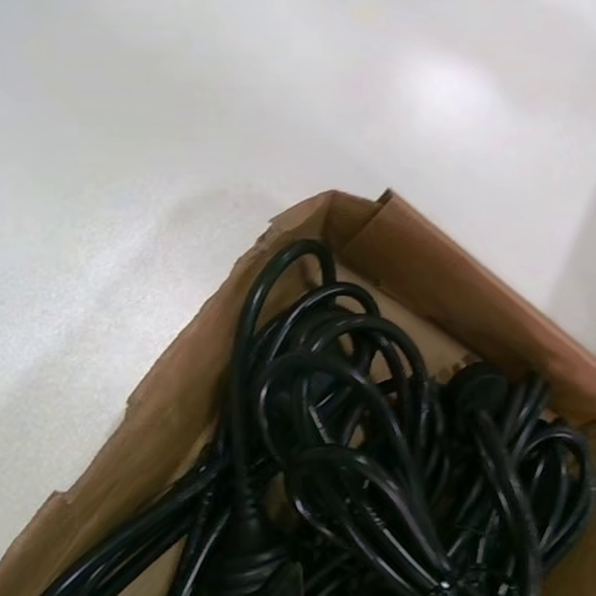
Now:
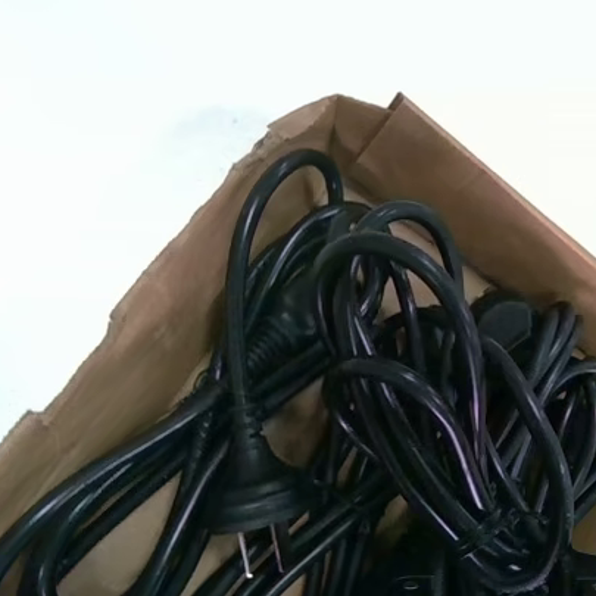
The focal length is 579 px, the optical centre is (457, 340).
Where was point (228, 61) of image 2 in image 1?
[232, 148]
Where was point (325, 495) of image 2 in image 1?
[317, 555]
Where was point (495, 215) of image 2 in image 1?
[473, 294]
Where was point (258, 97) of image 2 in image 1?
[258, 181]
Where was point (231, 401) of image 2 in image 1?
[233, 473]
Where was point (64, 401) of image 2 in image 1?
[85, 481]
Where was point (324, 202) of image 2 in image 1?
[319, 283]
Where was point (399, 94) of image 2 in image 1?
[388, 191]
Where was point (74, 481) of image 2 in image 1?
[92, 553]
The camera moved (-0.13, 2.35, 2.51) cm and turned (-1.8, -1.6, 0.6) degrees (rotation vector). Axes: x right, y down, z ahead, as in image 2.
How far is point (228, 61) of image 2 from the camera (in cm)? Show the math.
Match in image 1: (232, 148)
Lens distortion: small
Without the rotation = (232, 148) rotated by (1.8, 1.6, -0.6) degrees = (246, 132)
Shift in y = 132 - 61 = 71 px
Pixels from centre = 132 - 340 = -208 px
Depth = (focal length · move down - pixels from centre · move ahead) / shift = (579 · 2.35 - (-208) · 2.51) / 71 = (1360.65 - (-522.08)) / 71 = 1882.73 / 71 = 26.5 cm
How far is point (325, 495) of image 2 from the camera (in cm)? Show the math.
Match in image 1: (317, 555)
Lens distortion: small
Without the rotation = (317, 555) rotated by (1.8, 1.6, -0.6) degrees = (338, 535)
Shift in y = 535 - 495 = 40 px
Pixels from centre = 535 - 340 = 195 px
Depth = (focal length · move down - pixels from centre · move ahead) / shift = (579 · 2.35 - 195 · 2.51) / 40 = (1360.65 - 489.45) / 40 = 871.2 / 40 = 21.8 cm
